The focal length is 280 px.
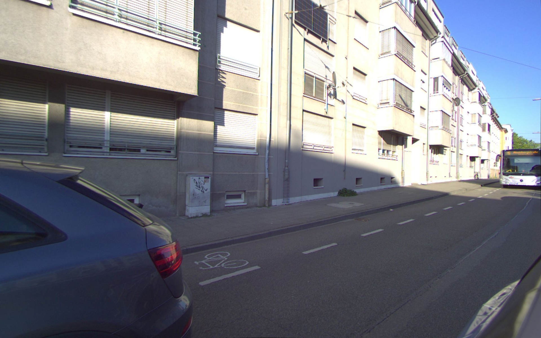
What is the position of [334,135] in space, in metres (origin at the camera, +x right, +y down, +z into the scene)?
(3.03, -1.28, 12.46)

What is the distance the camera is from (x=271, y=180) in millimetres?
9598

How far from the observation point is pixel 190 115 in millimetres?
7855

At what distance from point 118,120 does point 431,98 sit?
2400 centimetres

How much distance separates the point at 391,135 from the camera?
56.9ft

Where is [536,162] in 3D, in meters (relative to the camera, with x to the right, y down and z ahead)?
(20.05, -0.27, 20.84)

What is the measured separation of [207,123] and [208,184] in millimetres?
1715

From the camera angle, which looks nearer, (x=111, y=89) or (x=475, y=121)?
(x=111, y=89)

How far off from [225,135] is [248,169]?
1.31 m

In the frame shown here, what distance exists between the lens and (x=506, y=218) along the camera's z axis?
26.9 feet

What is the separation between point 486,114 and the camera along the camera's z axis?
4321cm

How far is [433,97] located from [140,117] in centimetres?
2355

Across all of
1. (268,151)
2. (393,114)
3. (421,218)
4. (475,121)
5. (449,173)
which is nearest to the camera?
(421,218)

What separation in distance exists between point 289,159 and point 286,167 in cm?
39

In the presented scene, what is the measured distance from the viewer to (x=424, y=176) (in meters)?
21.8

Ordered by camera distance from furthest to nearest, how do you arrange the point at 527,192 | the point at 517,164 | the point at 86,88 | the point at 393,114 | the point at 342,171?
the point at 517,164 → the point at 527,192 → the point at 393,114 → the point at 342,171 → the point at 86,88

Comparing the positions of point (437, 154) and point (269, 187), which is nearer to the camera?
point (269, 187)

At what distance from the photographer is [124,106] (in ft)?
22.9

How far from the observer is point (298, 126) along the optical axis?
1055cm

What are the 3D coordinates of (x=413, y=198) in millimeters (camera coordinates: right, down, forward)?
(6249, 1356, 11925)

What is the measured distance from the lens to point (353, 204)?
1002cm

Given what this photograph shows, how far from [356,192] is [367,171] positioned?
2398 mm

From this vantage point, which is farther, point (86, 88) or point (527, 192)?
point (527, 192)
